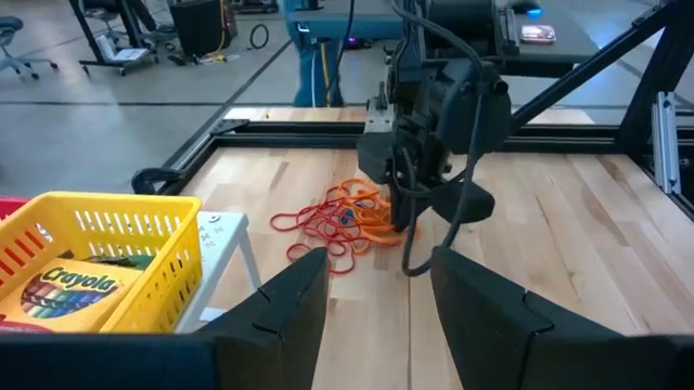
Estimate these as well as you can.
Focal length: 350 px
### Distance check: which is closer to the gripper's fingertips, the yellow crayon box seen at (68,297) or the red basket seen at (11,204)?
the yellow crayon box

### camera frame: the location of the yellow basket seen at (88,223) relative to the red basket seen at (11,204), as left/right, up/down, forward/back distances? Use inches. Roughly is fine.
right: 2 inches, down: 1 inch and forward: 0 inches

